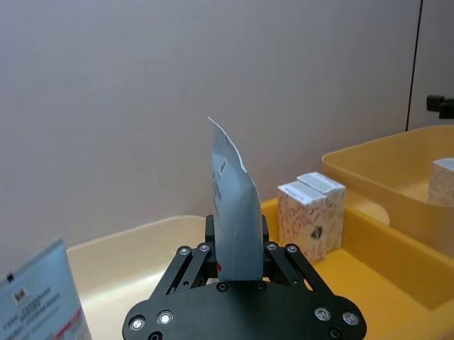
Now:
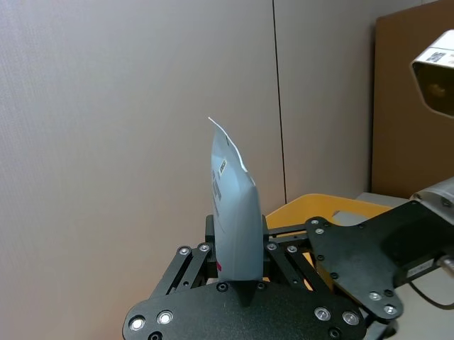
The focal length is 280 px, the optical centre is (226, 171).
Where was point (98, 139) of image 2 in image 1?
[217, 19]
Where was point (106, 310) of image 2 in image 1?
[210, 184]
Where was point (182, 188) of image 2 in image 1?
[291, 85]
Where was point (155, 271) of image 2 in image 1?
[255, 163]
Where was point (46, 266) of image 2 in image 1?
[168, 130]
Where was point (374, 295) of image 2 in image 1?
out of view
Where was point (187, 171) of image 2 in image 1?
[298, 68]
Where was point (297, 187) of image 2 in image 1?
[425, 114]
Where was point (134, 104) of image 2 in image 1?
out of view
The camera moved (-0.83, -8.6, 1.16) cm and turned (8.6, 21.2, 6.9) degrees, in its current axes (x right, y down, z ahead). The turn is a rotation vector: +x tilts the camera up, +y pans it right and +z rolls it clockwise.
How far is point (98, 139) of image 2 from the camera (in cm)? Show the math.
Same point in image 1: (217, 19)
Lens distortion: small
Without the rotation = (217, 19) rotated by (-8.6, -21.2, -6.9) degrees = (95, 67)
Shift in y = 67 - 139 = -72 px
Pixels from centre = 67 - 171 = -104 px
Depth = (focal length · move down - pixels from centre · move ahead) / shift = (280 · (-8.6) - (-104) · 1.16) / (-72) = (-2408 - (-120.64)) / (-72) = -2287.36 / (-72) = 31.8 cm
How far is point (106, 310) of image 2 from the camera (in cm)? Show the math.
Same point in image 1: (210, 184)
Lens distortion: small
Without the rotation = (210, 184) rotated by (-8.6, -21.2, -6.9) degrees = (102, 239)
Shift in y = 239 - 310 = -71 px
Pixels from centre = 239 - 171 = 68 px
Depth = (focal length · move down - pixels from centre · move ahead) / shift = (280 · (-8.6) - 68 · 1.16) / (-71) = (-2408 - 78.88) / (-71) = -2486.88 / (-71) = 35.0 cm
